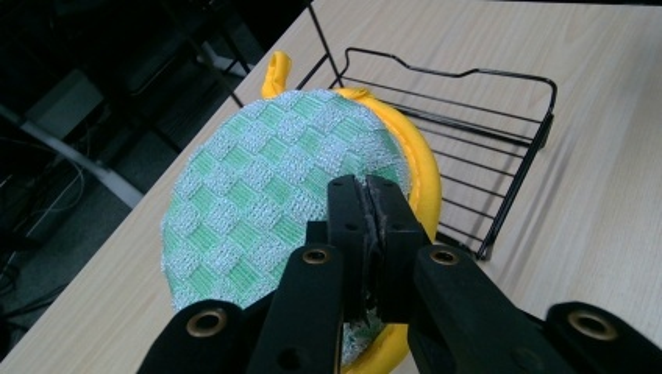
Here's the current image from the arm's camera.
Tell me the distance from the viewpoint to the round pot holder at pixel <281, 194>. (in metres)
0.121 metres
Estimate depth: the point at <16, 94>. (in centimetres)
128.9 centimetres
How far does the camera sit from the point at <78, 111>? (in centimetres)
134.6 centimetres
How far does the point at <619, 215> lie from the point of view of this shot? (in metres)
0.230 metres
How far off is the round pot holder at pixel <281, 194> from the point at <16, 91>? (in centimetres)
170.5 centimetres
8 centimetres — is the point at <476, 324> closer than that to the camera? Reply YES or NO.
YES
